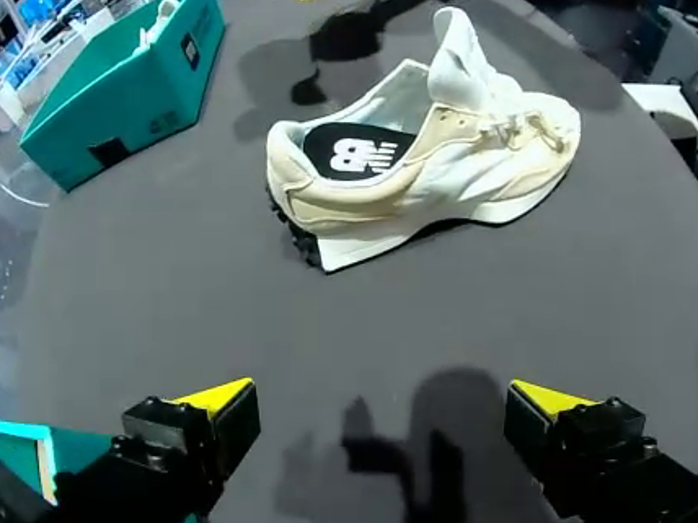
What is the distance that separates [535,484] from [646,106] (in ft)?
3.076

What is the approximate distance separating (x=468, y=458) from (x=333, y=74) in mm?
460

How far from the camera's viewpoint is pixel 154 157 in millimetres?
419

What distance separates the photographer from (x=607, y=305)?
0.746 feet

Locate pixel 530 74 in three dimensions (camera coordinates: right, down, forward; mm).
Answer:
(233, -253, 362)

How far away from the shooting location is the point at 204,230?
1.109 feet

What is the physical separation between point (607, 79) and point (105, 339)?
0.734m

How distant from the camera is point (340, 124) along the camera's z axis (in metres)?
0.246

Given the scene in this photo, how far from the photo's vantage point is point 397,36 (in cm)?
44.2

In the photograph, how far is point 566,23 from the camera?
65.83 inches

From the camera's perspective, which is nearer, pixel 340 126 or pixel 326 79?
pixel 340 126

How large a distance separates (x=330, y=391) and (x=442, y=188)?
171 millimetres

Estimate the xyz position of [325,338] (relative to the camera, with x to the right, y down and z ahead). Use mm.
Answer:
(-19, 60, 267)

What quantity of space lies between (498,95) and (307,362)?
245 mm

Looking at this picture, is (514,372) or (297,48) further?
(297,48)

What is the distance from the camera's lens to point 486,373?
230 mm

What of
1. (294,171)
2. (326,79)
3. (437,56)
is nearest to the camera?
(437,56)

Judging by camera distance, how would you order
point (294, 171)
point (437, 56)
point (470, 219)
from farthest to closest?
1. point (470, 219)
2. point (294, 171)
3. point (437, 56)

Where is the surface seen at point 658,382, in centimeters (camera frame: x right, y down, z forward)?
(25.3, 10.4, 18.7)

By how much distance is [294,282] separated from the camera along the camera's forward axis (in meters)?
0.292

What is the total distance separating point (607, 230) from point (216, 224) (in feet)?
1.266

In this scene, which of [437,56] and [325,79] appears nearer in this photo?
[437,56]

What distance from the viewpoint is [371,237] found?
27.0 cm
